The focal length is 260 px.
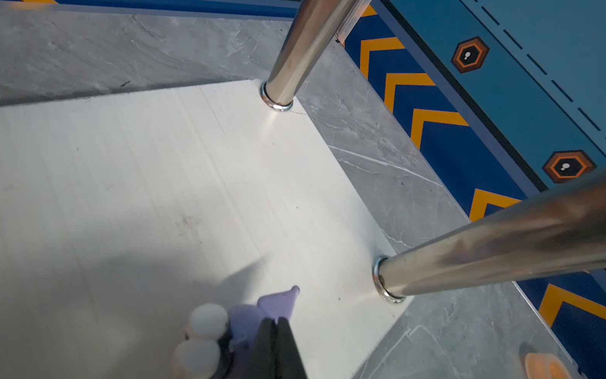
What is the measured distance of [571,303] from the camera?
439 mm

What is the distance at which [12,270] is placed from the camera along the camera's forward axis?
9.2 centimetres

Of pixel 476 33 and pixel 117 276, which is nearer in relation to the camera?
pixel 117 276

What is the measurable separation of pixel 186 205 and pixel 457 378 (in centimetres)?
30.2

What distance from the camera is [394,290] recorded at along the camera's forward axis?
0.589ft

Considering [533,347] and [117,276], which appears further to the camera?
[533,347]

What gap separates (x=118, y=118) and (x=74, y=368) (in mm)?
115

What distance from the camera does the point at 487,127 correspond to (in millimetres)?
438

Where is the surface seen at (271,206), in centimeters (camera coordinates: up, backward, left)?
(-1.0, -16.7, 2.1)

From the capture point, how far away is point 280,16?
1.450 feet

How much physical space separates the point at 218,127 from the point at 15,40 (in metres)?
0.195

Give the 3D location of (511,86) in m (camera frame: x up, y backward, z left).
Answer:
(0.139, -0.402, -0.295)

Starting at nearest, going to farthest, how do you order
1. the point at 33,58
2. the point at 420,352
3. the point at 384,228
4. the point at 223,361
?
1. the point at 223,361
2. the point at 33,58
3. the point at 420,352
4. the point at 384,228

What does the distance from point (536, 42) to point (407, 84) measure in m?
0.168

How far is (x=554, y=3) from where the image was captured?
13.85 inches

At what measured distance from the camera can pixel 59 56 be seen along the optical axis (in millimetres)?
200

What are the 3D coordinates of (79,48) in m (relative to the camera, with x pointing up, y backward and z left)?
(0.120, -0.212, 0.204)

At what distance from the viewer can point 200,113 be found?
16.9 cm

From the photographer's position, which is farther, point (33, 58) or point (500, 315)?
point (500, 315)

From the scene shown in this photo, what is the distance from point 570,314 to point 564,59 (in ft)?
1.151

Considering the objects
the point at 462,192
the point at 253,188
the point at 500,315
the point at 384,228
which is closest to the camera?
the point at 253,188

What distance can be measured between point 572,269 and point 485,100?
0.387m

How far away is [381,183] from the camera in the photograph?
1.146 feet
